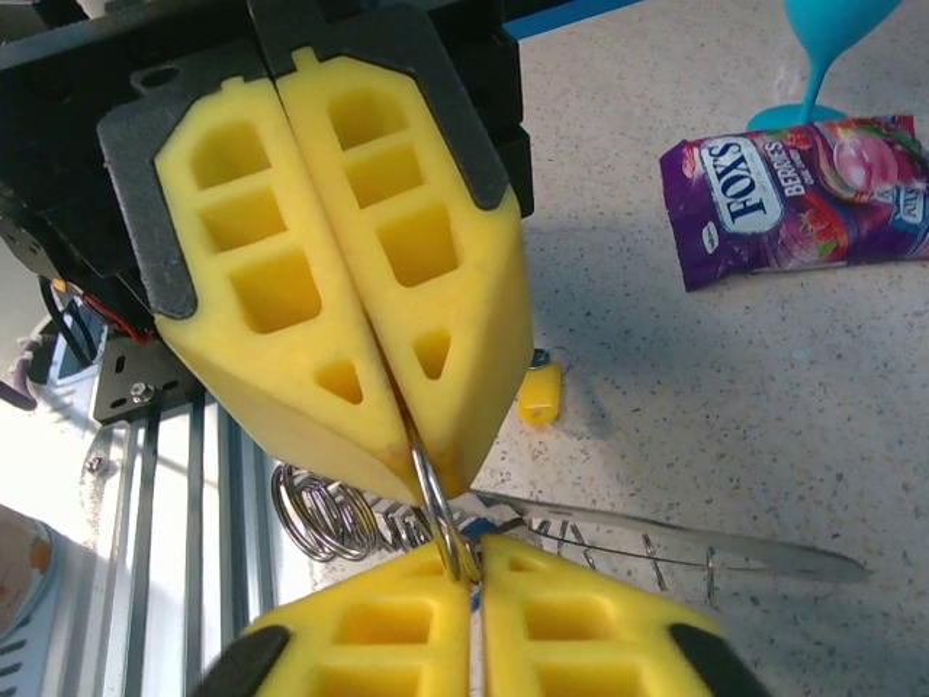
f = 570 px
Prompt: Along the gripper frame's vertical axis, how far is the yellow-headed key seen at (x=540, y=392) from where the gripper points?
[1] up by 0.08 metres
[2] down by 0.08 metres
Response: 2

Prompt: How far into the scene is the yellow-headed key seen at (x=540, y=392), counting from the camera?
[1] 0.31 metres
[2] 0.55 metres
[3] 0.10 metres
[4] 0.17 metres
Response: 1

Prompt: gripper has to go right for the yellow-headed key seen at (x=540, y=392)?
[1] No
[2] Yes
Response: 2

